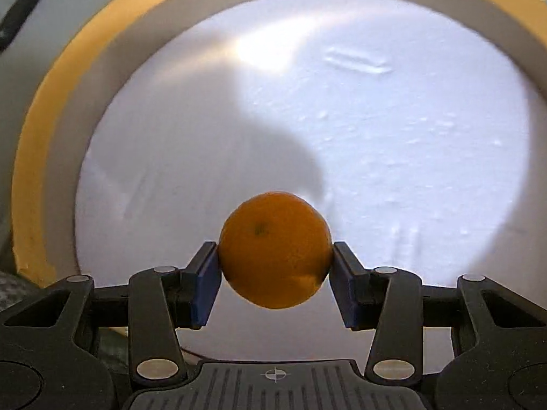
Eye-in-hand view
- How wide does the small orange seen at x=275, y=241 measure? (in inches) Number only.
= 1.5
- What is the distance between the camera and the small orange seen at x=275, y=241? (in inches) Number only.
= 5.0
